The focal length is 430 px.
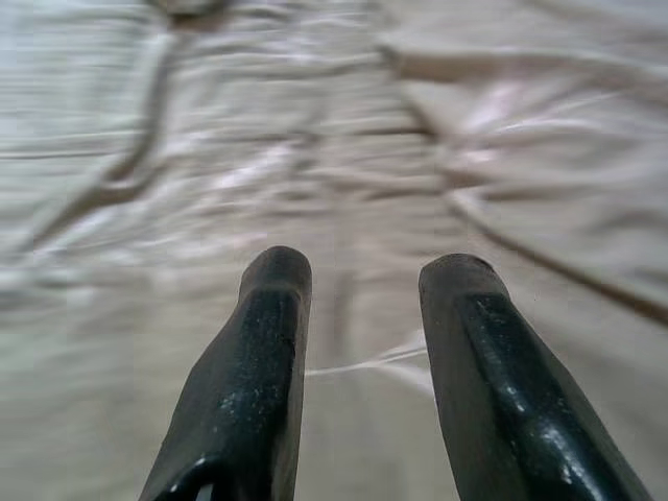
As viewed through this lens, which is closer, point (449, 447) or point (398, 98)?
point (449, 447)

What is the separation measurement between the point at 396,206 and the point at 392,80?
11.9 centimetres

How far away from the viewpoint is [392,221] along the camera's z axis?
0.313 meters

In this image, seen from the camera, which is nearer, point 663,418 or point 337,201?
point 663,418

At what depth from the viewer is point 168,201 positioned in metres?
0.321

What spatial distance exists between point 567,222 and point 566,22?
0.424ft

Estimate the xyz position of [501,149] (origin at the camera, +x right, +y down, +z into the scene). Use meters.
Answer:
(0.097, -0.058, 0.243)

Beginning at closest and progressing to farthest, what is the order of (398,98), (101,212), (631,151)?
(631,151)
(101,212)
(398,98)

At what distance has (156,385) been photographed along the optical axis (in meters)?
0.265

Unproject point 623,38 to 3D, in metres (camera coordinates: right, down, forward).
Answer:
(0.163, -0.120, 0.234)

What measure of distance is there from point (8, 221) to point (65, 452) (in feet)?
0.570

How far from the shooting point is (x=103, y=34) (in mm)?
383

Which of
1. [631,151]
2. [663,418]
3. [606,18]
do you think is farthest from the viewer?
[606,18]

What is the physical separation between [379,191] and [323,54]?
0.151m

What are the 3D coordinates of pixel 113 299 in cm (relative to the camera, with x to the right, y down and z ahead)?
(-15.3, 3.4, 28.8)

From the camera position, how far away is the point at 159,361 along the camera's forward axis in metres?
0.271

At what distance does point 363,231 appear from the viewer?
12.25 inches

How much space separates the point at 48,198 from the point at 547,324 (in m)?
0.350

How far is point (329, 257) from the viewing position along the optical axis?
302 millimetres

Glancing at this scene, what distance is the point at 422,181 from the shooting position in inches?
12.75

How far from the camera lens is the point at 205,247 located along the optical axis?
0.306 metres

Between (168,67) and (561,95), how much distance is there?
0.318 metres

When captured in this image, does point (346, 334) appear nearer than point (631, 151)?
No
